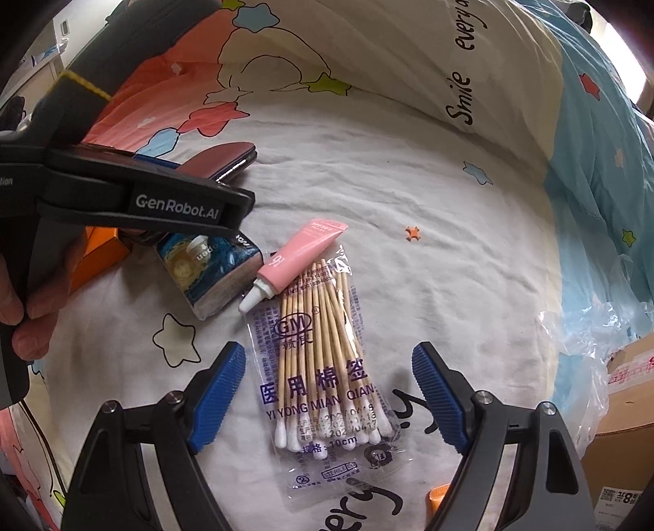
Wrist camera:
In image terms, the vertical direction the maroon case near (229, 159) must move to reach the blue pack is down.
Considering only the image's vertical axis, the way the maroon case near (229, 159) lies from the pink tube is up.
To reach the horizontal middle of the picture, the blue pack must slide right.
